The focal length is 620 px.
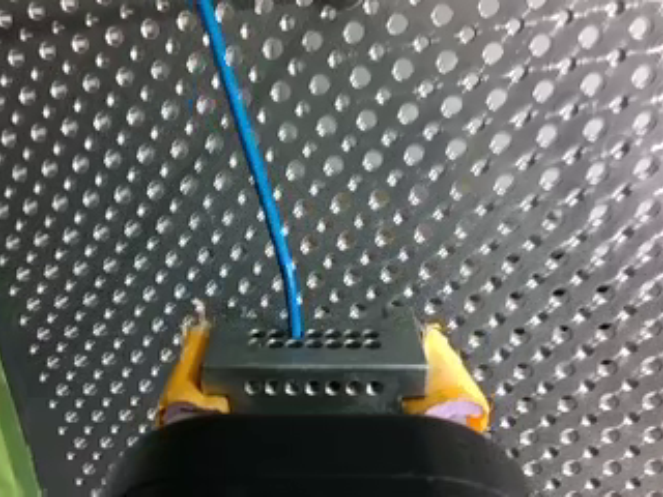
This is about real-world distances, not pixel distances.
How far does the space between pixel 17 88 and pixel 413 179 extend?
217 millimetres

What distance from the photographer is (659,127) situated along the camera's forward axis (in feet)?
0.92

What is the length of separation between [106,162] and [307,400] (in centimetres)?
26.4

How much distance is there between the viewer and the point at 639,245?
298 mm

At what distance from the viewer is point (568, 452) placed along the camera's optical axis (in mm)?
338

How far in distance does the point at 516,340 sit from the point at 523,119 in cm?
11.2

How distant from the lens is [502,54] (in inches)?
11.18

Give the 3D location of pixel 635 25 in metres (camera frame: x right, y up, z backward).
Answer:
(0.127, 0.093, -0.271)

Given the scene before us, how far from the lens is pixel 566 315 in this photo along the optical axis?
12.40 inches

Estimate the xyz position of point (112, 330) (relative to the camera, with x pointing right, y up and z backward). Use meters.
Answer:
(-0.132, -0.049, -0.370)

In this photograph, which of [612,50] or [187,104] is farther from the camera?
[187,104]

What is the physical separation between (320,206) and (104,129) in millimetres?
123

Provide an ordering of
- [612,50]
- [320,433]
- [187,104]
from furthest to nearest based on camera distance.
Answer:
[187,104] → [612,50] → [320,433]

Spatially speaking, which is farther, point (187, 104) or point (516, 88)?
point (187, 104)

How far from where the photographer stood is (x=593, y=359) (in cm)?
32.0

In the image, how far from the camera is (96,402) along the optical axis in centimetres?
39.0

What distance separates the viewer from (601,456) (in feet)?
1.10
